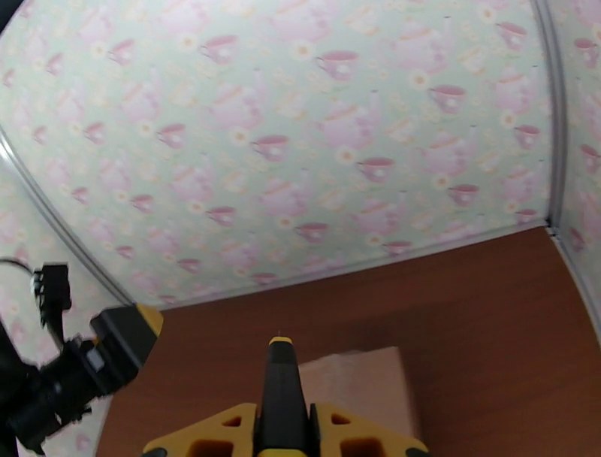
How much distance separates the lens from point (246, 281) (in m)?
0.785

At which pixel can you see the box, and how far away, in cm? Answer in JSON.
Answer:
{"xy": [360, 383], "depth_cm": 30.2}

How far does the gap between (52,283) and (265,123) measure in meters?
0.414

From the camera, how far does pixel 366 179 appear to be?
56.0 centimetres

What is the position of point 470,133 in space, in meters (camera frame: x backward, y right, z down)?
(-0.459, 0.322, -0.210)

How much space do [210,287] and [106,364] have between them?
1.939 ft

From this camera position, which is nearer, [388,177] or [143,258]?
[388,177]

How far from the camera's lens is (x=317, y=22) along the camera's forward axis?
1.244 feet

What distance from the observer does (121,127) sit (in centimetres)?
52.6

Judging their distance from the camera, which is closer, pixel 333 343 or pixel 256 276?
pixel 333 343

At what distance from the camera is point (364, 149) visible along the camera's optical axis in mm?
521

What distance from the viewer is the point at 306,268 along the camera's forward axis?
730 millimetres

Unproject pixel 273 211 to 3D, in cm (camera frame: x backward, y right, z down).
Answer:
(-63.4, -3.2, -8.0)

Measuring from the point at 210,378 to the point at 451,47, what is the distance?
2.498 feet

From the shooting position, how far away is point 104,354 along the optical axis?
225 millimetres

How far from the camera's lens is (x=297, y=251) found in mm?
697

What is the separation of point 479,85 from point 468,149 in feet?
0.421

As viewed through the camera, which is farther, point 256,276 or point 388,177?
point 256,276
